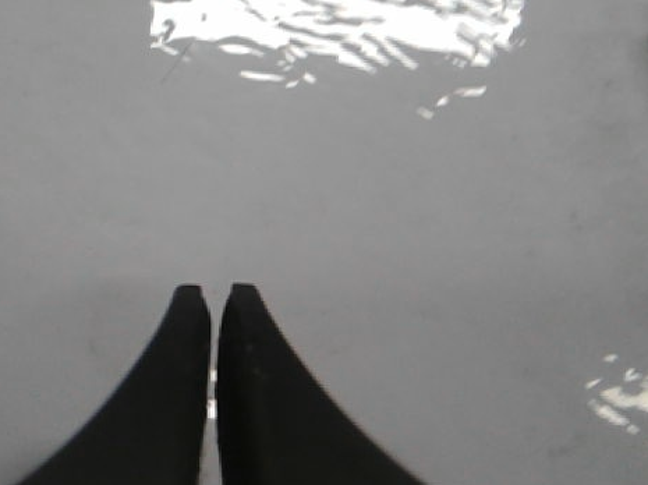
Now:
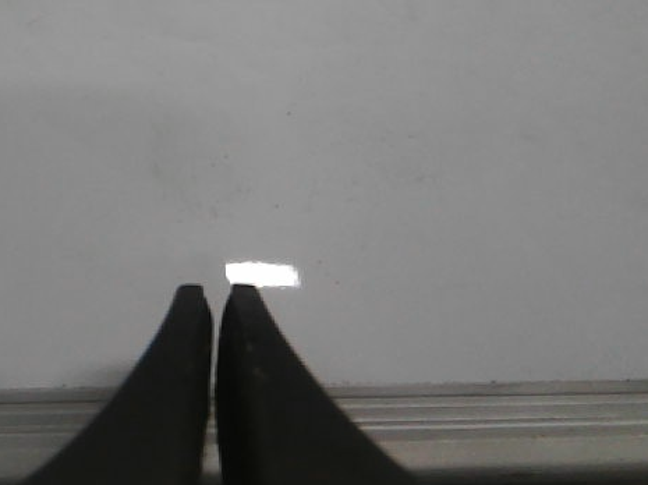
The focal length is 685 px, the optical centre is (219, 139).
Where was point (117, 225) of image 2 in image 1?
[51, 402]
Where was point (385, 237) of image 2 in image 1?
hidden
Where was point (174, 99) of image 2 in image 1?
[110, 278]
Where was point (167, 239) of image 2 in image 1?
hidden
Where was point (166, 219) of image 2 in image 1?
[98, 395]
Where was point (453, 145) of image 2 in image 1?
[360, 319]
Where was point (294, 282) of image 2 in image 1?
hidden
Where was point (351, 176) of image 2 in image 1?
hidden
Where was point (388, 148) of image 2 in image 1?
[303, 322]
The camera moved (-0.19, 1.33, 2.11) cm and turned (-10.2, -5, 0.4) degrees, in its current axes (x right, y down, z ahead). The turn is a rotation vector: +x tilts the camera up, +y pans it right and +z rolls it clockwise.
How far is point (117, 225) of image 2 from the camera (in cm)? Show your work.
In image 1: (51, 402)
Lens distortion: small
Corrected for the turn = (51, 402) rotated by (10.2, 5, -0.4) degrees = (121, 267)
Parallax in y = 267 - 225 = 42 px
Pixels from centre = 267 - 139 = 128 px
Depth = (focal length * move down - pixels from centre * move ahead) / parallax = (685 * 1.33 - 128 * 2.11) / 42 = (911.05 - 270.08) / 42 = 640.97 / 42 = 15.3 cm
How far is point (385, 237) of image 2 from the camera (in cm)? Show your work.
In image 1: hidden, so can't triangulate
Depth by eye ≈ 16.1 cm
